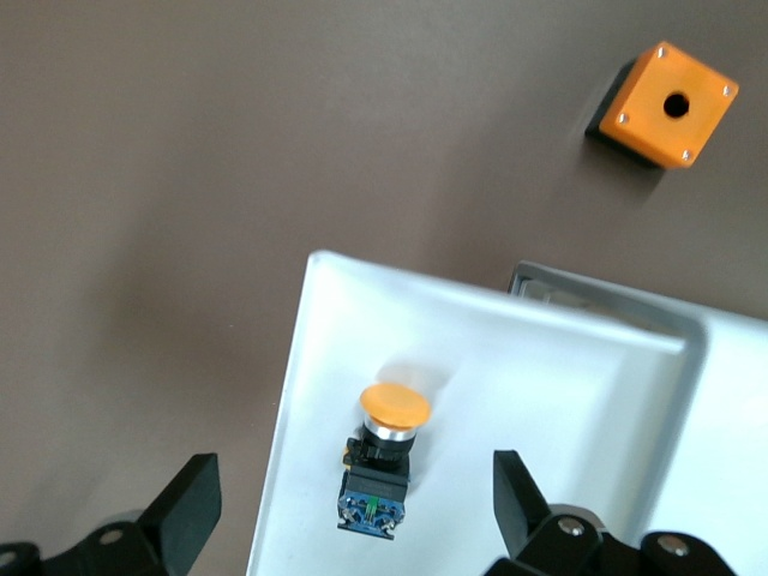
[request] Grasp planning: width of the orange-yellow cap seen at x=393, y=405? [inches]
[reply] About 1.4 in.
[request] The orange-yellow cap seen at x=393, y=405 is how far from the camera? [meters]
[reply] About 0.246 m.
